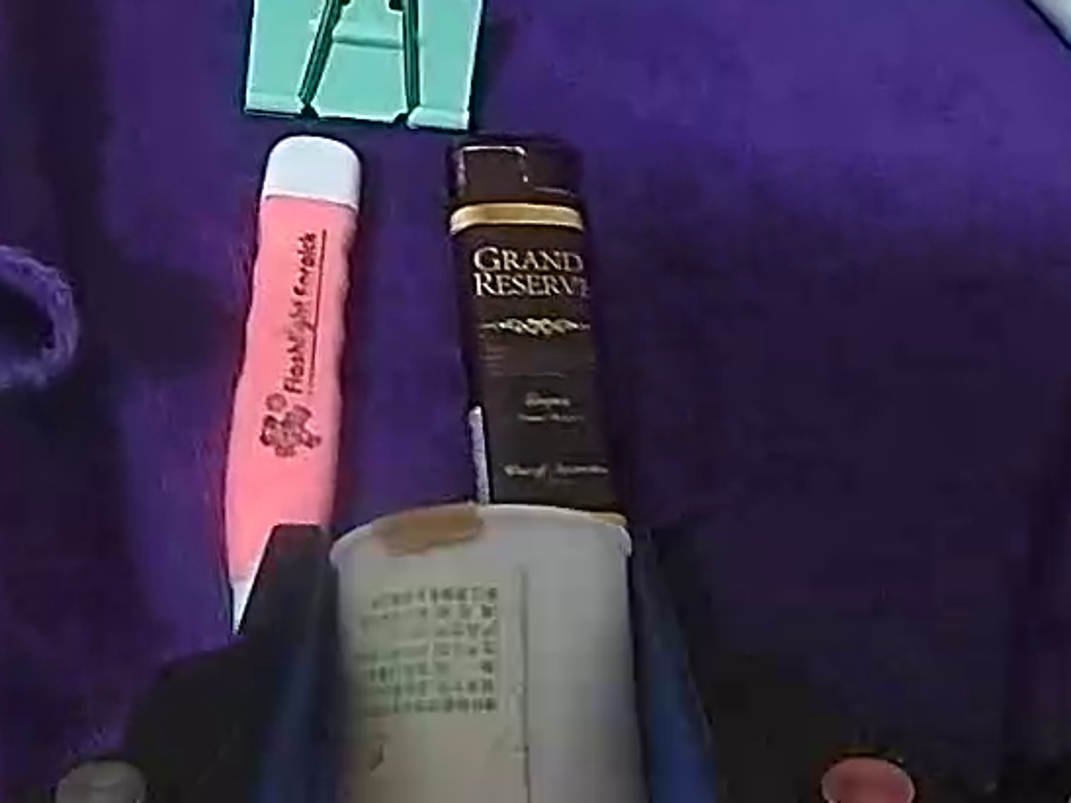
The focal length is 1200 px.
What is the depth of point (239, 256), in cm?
19.8
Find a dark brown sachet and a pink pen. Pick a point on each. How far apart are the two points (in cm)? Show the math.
Dark brown sachet: at (538, 329), depth ≈ 19.2 cm
Pink pen: at (288, 348), depth ≈ 17.9 cm
Gap across the image ≈ 3.8 cm
Depth gap = 19.2 - 17.9 = 1.3 cm
Distance = √(gap across the image² + depth gap²) = √(3.8² + 1.3²) = 4.0 cm
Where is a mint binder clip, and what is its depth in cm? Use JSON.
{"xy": [372, 49], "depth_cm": 21.4}
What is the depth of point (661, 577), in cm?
10.7
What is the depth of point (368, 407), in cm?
18.9
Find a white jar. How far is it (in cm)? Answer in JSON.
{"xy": [483, 684], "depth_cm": 9.7}
